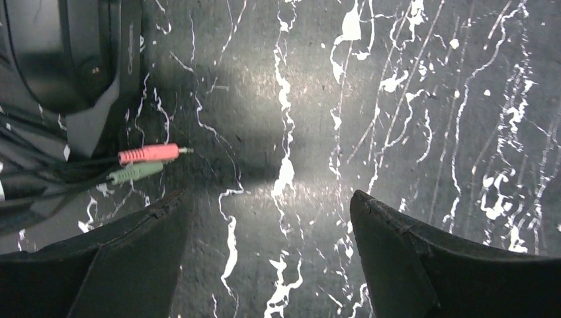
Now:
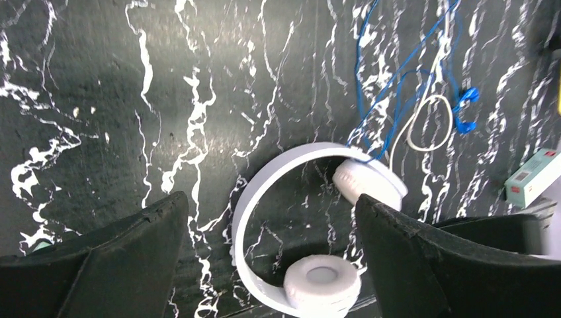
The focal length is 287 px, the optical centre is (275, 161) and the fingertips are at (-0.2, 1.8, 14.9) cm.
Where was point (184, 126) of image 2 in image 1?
[262, 309]
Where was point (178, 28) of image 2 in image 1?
[271, 213]
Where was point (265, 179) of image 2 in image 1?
out of view
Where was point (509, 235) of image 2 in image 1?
out of view
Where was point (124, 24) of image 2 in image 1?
[216, 212]
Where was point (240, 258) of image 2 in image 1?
out of view
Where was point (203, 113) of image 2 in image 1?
[285, 296]
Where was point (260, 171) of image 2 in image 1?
out of view
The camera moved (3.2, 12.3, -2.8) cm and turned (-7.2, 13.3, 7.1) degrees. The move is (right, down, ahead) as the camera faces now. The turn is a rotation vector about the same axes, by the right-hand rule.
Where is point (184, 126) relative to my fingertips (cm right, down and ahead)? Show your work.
In image 1: (262, 309)
Lens distortion: small
Without the rotation = (262, 309) rotated by (7.2, -13.3, -7.1) degrees = (212, 274)
Disparity in y = 274 - 126 = 148 px
Pixels from centre = 274 - 161 = 113 px
Depth = (focal length · move down - pixels from centre · move ahead) / disparity = (287 · 12.3 - 113 · (-2.8)) / 148 = (3530.1 - (-316.4)) / 148 = 3846.5 / 148 = 26.0 cm
Right of the camera = (x - centre x) · depth / focal length = (184 - 275) · 26.0 / 287 = -8.2 cm
Down from the camera = (y - centre y) · depth / focal length = (126 - 161) · 26.0 / 287 = -3.2 cm
Offset = (right, down, depth) - fingertips = (-8.2, -3.2, 26.0) - (-0.2, 1.8, 14.9) = (-8.0, -5.0, 11.1) cm
Would closing now pinch that exact spot? no
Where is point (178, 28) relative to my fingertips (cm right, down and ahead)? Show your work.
In image 1: (271, 213)
Lens distortion: small
Without the rotation = (271, 213) rotated by (7.2, -13.3, -7.1) degrees = (208, 182)
Disparity in y = 182 - 28 = 154 px
Pixels from centre = 182 - 161 = 21 px
Depth = (focal length · move down - pixels from centre · move ahead) / disparity = (287 · 12.3 - 21 · (-2.8)) / 154 = (3530.1 - (-58.8)) / 154 = 3588.9 / 154 = 23.3 cm
Right of the camera ≈ -8.0 cm
Down from the camera ≈ -10.9 cm
Offset = (right, down, depth) - fingertips = (-8.0, -10.9, 23.3) - (-0.2, 1.8, 14.9) = (-7.8, -12.7, 8.4) cm
Would closing now pinch that exact spot? no
